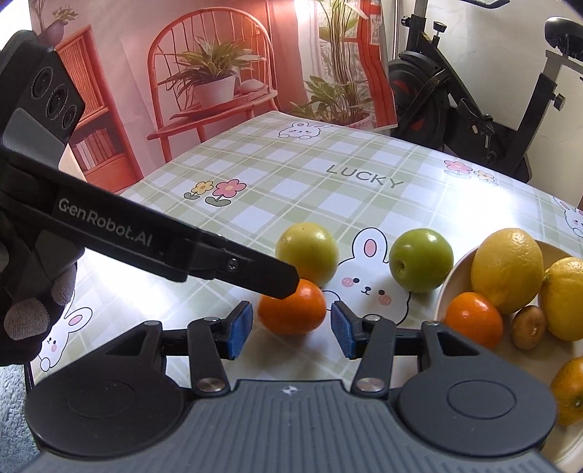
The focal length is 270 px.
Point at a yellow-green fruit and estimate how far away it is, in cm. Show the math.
Location: (306, 245)
Opposite edges: (286, 230), (335, 272)
Size in the image = sqrt((335 - 286)^2 + (272 - 230)^2) = 65 px
Real size ≈ 4.3 cm
Depth = focal length * real size / size in the image = 270 * 4.3 / 65 = 17.9 cm
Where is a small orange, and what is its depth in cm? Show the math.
Location: (296, 314)
Opposite edges: (262, 323), (324, 297)
Size in the image = sqrt((324 - 262)^2 + (323 - 297)^2) = 67 px
Real size ≈ 4.0 cm
Depth = focal length * real size / size in the image = 270 * 4.0 / 67 = 16.1 cm
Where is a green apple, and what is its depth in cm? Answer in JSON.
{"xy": [419, 257], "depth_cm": 15.7}
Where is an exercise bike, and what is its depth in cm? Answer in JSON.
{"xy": [423, 81], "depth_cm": 83.3}
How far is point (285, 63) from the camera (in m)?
0.782
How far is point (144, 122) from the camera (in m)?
0.671
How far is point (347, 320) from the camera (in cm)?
10.4
